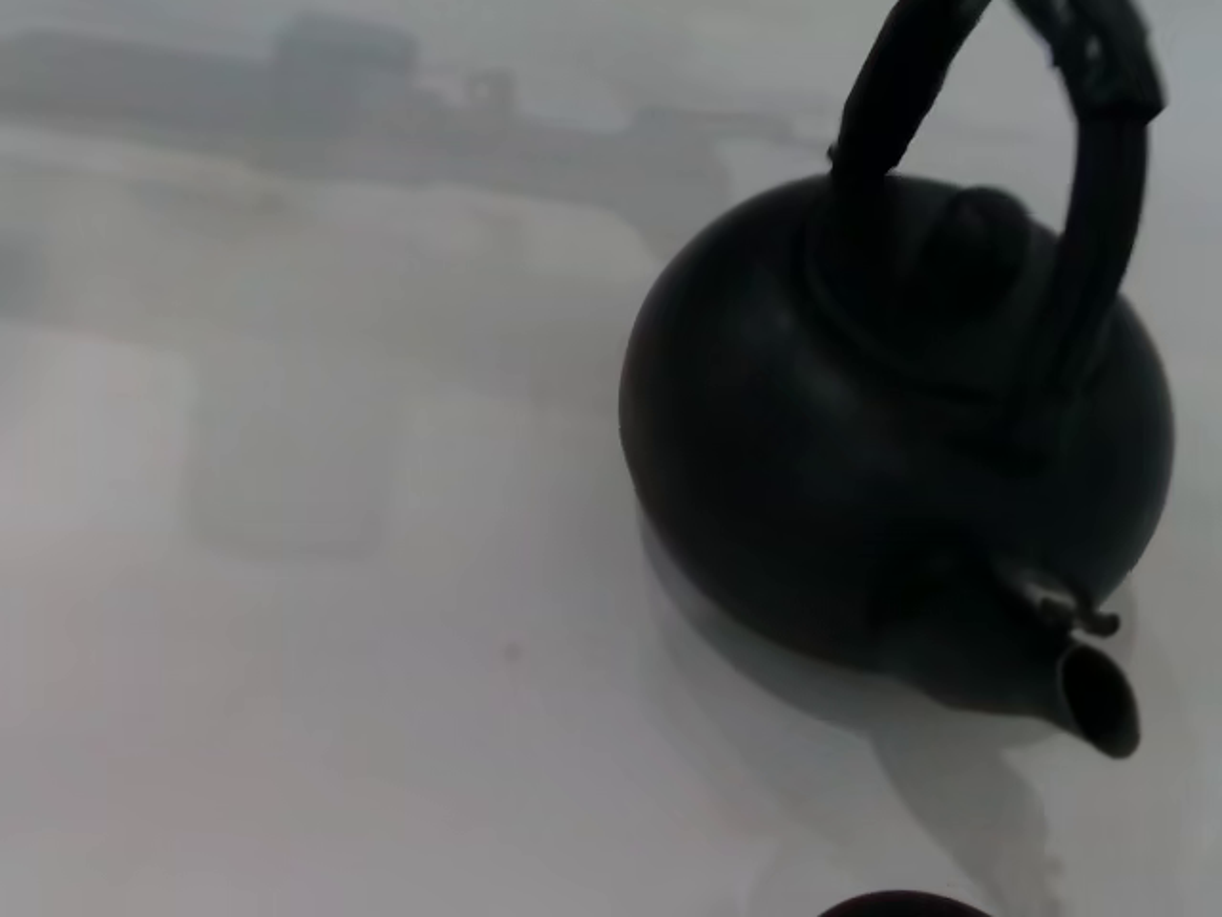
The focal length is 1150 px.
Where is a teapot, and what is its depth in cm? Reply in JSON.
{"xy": [898, 411], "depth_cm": 23.9}
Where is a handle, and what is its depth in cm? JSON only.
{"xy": [1098, 170], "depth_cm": 20.6}
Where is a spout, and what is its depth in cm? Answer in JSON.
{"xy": [1095, 692], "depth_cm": 19.5}
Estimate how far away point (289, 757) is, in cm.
25.4
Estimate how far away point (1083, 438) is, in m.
0.24
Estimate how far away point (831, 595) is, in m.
0.25
